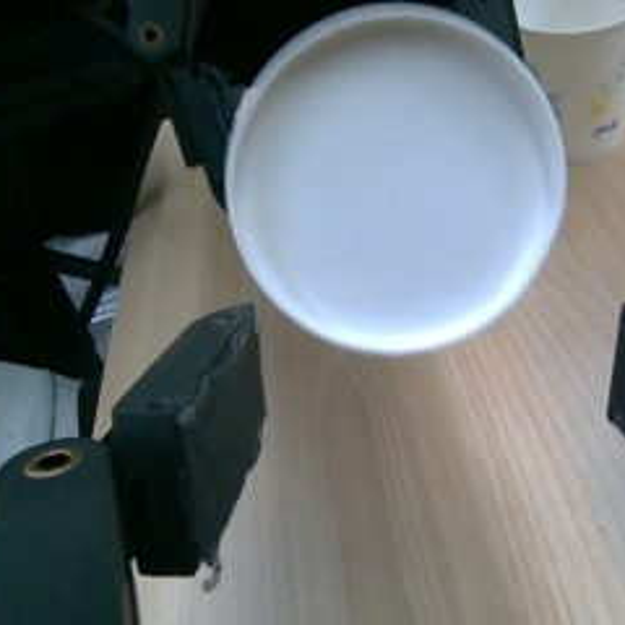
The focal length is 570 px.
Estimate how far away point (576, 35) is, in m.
0.26
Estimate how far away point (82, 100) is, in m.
0.33
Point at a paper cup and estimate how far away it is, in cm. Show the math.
Position in the image: (394, 167)
Endpoints: (272, 301), (515, 58)
Size in pixels = sqrt((515 - 272)^2 + (301 - 58)^2) = 344 px
Actual size: about 7.3 cm
Distance = focal length * actual size / size in pixels = 570 * 7.3 / 344 = 12.1 cm
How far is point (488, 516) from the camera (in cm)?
20.6
